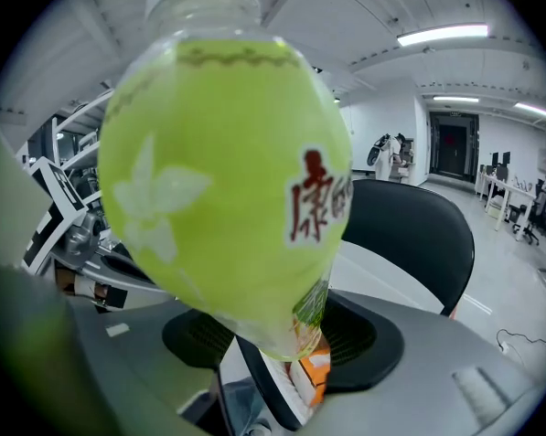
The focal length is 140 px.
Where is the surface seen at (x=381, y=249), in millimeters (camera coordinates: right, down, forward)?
(263, 77, 276)

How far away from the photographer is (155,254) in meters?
0.05

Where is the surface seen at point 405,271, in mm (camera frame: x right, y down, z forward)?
(293, 117, 220)

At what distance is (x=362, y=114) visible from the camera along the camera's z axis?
2959 mm

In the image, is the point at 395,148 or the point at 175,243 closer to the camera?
the point at 175,243

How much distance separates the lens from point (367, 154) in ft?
10.80

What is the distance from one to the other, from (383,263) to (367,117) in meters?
4.57

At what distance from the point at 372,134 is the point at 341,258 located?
14.305 ft

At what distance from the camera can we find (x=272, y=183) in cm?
4.5

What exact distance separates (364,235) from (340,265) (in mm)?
102

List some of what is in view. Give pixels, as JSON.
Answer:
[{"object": "orange box", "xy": [314, 365]}, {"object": "bottle", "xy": [229, 175]}]

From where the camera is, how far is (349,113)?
3.29m

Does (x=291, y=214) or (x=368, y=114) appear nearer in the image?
(x=291, y=214)

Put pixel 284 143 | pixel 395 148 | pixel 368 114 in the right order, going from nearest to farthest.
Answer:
pixel 284 143 → pixel 395 148 → pixel 368 114

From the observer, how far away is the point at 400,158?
7.600 feet

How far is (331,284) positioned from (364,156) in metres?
4.39

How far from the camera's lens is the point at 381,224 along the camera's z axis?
0.28 metres

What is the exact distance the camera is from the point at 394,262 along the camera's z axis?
0.804 feet
